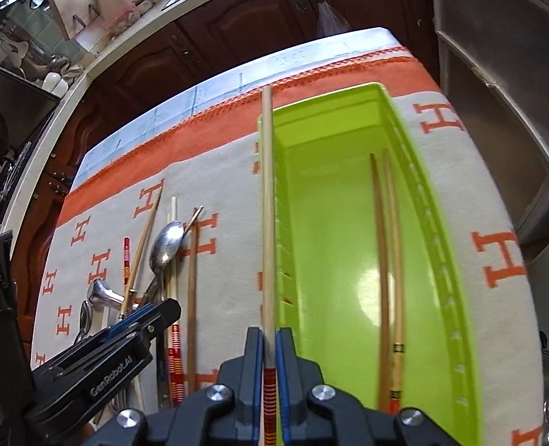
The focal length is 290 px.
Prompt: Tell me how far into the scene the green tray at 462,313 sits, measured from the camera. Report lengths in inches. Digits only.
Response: 4.9

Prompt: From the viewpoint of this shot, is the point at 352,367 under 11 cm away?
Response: No

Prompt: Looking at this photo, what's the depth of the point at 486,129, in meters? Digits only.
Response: 0.631

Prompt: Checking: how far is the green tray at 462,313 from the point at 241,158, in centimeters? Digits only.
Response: 25.7

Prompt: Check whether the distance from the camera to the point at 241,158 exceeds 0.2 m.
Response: Yes

